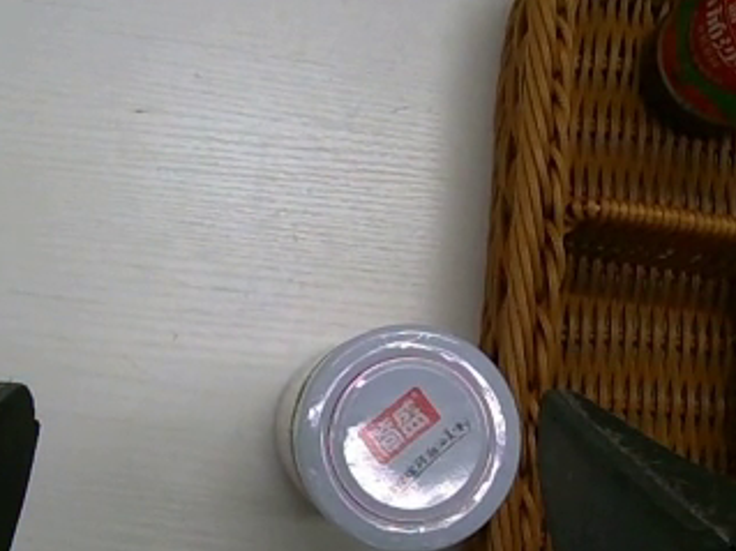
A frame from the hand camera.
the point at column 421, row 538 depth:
0.24 meters
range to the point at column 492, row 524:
0.28 meters
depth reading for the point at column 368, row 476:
0.24 meters
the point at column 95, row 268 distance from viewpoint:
0.33 meters
